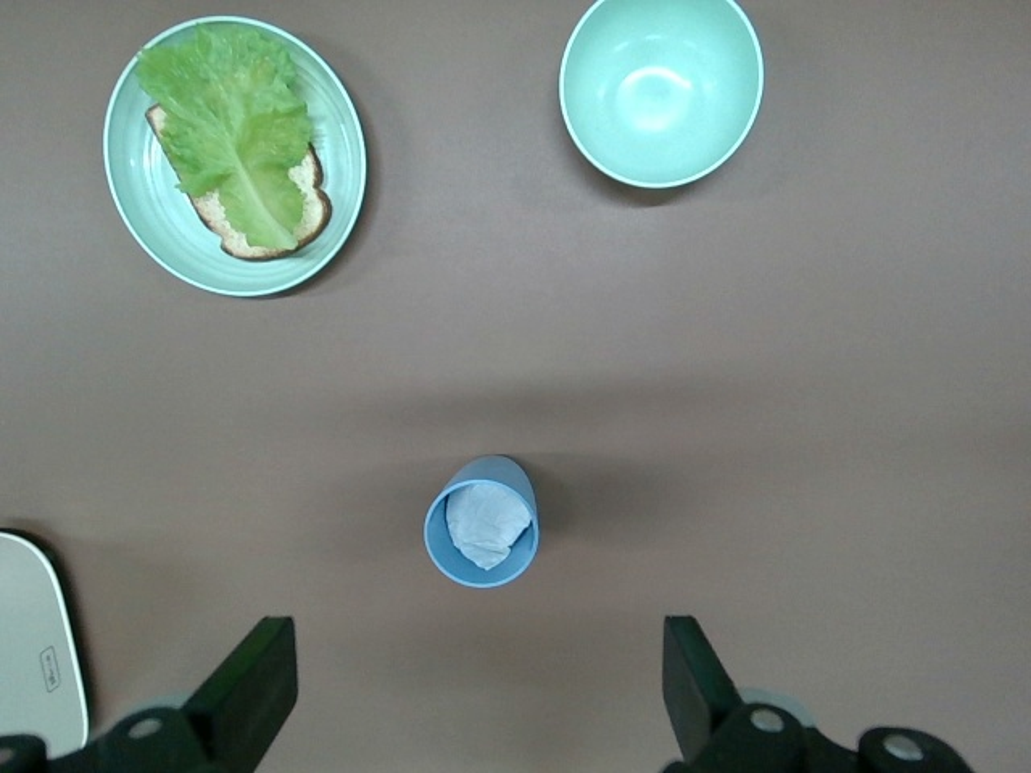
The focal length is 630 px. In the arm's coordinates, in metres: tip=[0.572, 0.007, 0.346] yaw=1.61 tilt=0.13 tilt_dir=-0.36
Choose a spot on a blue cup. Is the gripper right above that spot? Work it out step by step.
Blue cup: pixel (495, 471)
Where the gripper would land: (530, 378)
Error right in the picture ~ -0.024 m
Error up in the picture ~ -0.057 m
Picture right, in the arm's axes = (cos(yaw), sin(yaw)) = (cos(1.61), sin(1.61)) = (-0.039, 0.999)
Picture up, in the arm's axes = (-sin(yaw), cos(yaw)) = (-0.999, -0.039)
Move = error right * picture right + error up * picture up = -0.024 * (-0.039, 0.999) + (-0.057) * (-0.999, -0.039) = (0.058, -0.022) m
Goal = tip + move = (0.572, 0.007) + (0.058, -0.022) = (0.630, -0.015) m
Length of the move = sqrt(0.058**2 + (-0.022)**2) = 0.062 m
Lined up (within 0.02 m)? 0.062 >= 0.02, so no
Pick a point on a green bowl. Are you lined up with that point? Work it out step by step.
Green bowl: pixel (661, 79)
Where the gripper would land: (530, 378)
Error right in the picture ~ 0.101 m
Error up in the picture ~ 0.222 m
Picture right, in the arm's axes = (cos(yaw), sin(yaw)) = (cos(1.61), sin(1.61)) = (-0.039, 0.999)
Picture up, in the arm's axes = (-sin(yaw), cos(yaw)) = (-0.999, -0.039)
Move = error right * picture right + error up * picture up = 0.101 * (-0.039, 0.999) + 0.222 * (-0.999, -0.039) = (-0.226, 0.092) m
Goal = tip + move = (0.572, 0.007) + (-0.226, 0.092) = (0.346, 0.099) m
Length of the move = sqrt((-0.226)**2 + 0.092**2) = 0.244 m
Lined up (within 0.02 m)? 0.244 >= 0.02, so no
